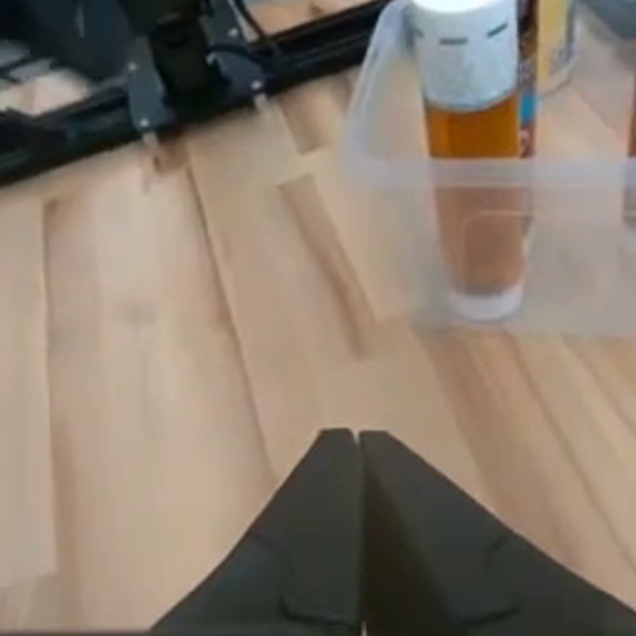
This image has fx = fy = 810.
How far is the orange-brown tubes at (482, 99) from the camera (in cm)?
40.5
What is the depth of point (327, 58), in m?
0.748
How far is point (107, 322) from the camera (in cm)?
60.2
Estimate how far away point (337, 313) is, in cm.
55.5
